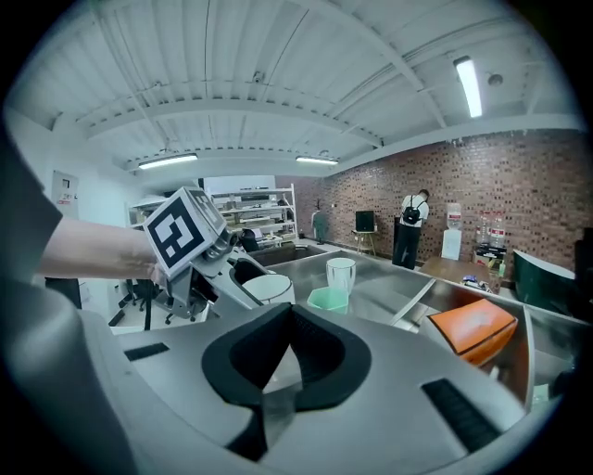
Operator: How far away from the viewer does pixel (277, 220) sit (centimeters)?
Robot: 341.1 centimeters
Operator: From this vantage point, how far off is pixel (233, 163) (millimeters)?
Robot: 3225 millimeters
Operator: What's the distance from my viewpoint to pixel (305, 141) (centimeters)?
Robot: 289.0 centimeters
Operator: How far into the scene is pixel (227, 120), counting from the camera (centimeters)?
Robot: 180.2 centimeters
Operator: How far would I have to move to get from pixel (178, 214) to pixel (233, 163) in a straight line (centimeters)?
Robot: 384.0 centimeters
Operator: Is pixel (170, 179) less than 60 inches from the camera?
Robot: No
